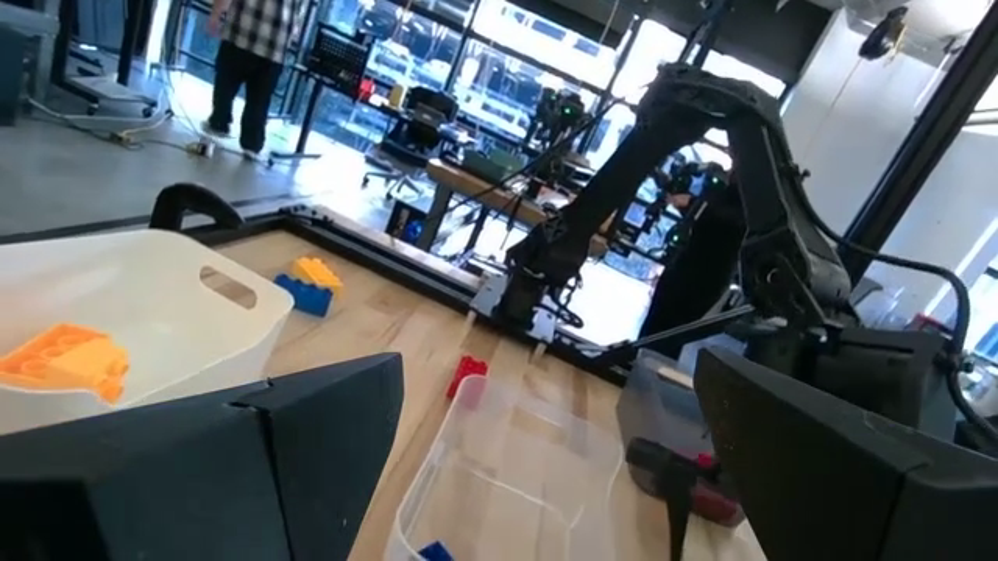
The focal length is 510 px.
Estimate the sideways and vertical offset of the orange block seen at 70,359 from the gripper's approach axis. Move the gripper 10.0 inches left and 3.1 inches down.
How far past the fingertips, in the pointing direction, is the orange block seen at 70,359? It's 5.9 inches.
